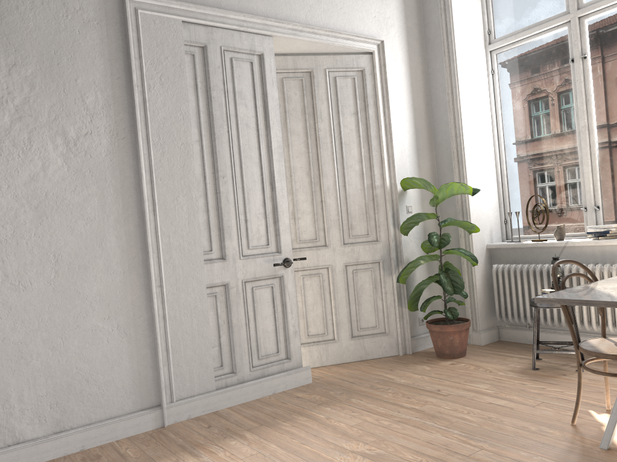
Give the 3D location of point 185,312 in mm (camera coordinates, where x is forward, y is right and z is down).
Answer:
(3752, -861, 541)

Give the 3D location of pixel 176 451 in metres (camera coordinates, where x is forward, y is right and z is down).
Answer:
(3.14, -0.78, 1.27)

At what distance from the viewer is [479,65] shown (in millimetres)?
5244

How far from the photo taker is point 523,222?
5.17m

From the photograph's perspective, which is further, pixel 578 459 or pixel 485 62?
pixel 485 62

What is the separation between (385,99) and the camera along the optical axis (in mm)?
4948

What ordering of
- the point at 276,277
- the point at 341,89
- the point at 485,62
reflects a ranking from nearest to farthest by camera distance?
the point at 276,277, the point at 341,89, the point at 485,62

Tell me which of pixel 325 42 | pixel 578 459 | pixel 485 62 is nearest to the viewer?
pixel 578 459

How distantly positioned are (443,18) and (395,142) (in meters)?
1.28

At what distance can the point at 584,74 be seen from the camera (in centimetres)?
458

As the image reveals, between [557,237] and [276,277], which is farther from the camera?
[557,237]

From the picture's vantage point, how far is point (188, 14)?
12.7 ft

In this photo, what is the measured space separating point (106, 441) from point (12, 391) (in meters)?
0.65

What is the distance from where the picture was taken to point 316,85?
481cm

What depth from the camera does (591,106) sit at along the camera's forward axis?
179 inches

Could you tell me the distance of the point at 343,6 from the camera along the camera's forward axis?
473 centimetres

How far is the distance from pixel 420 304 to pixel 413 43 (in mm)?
2547

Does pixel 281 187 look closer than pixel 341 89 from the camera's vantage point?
Yes

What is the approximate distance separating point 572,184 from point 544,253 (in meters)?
0.66

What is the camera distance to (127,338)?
3.51 meters

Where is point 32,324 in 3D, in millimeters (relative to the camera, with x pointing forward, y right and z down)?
(3190, -1646, 532)

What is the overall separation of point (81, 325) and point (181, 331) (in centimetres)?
66

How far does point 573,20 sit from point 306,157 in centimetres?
258
